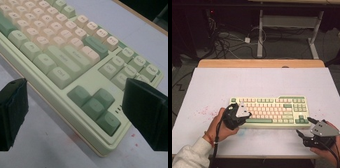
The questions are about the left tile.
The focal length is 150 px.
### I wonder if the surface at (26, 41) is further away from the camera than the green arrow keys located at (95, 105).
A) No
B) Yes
B) Yes

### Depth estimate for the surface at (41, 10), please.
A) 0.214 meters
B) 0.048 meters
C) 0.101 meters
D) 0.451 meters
A) 0.214 meters

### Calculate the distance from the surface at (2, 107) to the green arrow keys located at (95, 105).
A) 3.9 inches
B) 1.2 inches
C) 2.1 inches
A) 3.9 inches

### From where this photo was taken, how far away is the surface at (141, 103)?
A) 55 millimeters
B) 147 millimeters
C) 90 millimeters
C) 90 millimeters

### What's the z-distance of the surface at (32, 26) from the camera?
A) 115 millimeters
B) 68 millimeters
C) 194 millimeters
C) 194 millimeters

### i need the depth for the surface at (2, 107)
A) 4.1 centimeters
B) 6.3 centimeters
B) 6.3 centimeters

